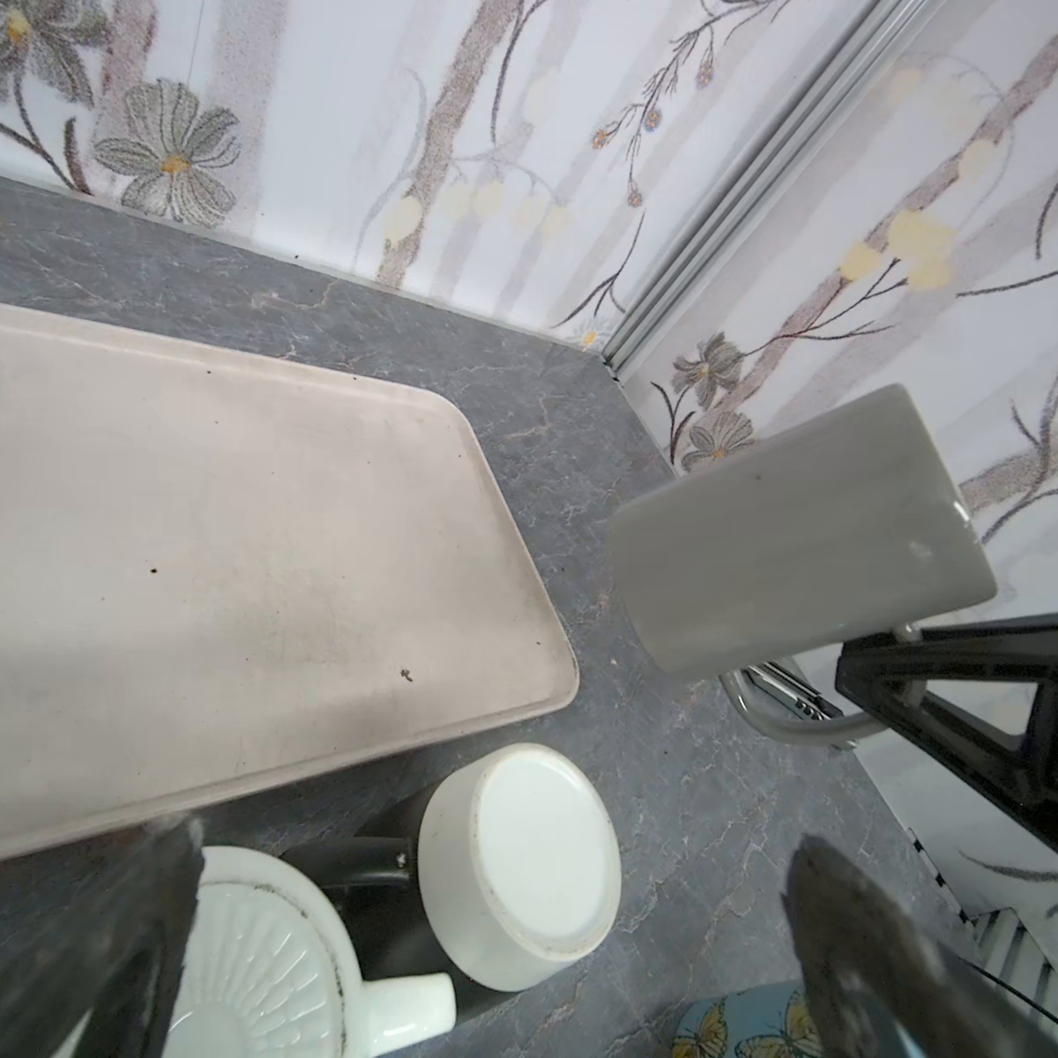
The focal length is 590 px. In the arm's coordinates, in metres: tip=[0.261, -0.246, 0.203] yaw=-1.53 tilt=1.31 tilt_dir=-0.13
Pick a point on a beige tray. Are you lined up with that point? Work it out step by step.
Beige tray: pixel (122, 575)
Spot straight below the gripper: (266, 989)
Offset right in the picture ≈ -0.084 m
Offset up in the picture ≈ 0.157 m
Picture right, in the arm's axes = (cos(yaw), sin(yaw)) = (cos(-1.53), sin(-1.53)) = (0.041, -0.999)
Picture up, in the arm's axes = (-sin(yaw), cos(yaw)) = (0.999, 0.041)
Move = offset right × picture right + offset up × picture up = -0.084 × (0.041, -0.999) + 0.157 × (0.999, 0.041) = (0.153, 0.090) m
New position = tip + move = (0.261, -0.246) + (0.153, 0.090) = (0.414, -0.156) m
Distance to move = √(0.153² + 0.090²) = 0.178 m
Lined up (within 0.02 m)? 0.178 ≥ 0.02, so no
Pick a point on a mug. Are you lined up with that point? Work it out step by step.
Mug: pixel (474, 883)
Spot straight below the gripper: (266, 989)
Offset right in the picture ≈ 0.056 m
Offset up in the picture ≈ 0.029 m
Picture right, in the arm's axes = (cos(yaw), sin(yaw)) = (cos(-1.53), sin(-1.53)) = (0.041, -0.999)
Picture up, in the arm's axes = (-sin(yaw), cos(yaw)) = (0.999, 0.041)
Move = offset right × picture right + offset up × picture up = 0.056 × (0.041, -0.999) + 0.029 × (0.999, 0.041) = (0.031, -0.055) m
New position = tip + move = (0.261, -0.246) + (0.031, -0.055) = (0.292, -0.301) m
Distance to move = √(0.031² + (-0.055)²) = 0.063 m
Lined up (within 0.02 m)? 0.063 ≥ 0.02, so no
